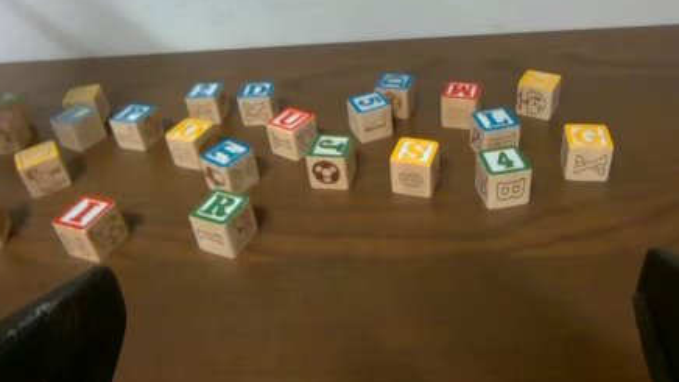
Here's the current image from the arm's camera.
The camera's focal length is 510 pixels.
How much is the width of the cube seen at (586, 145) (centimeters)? 3.4 centimeters.
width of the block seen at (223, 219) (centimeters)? 3.9 centimeters.
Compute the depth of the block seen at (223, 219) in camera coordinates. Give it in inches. 12.6 inches.
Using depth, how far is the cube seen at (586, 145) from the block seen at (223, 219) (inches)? 9.9 inches.
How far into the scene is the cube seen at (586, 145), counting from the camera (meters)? 0.355 meters.
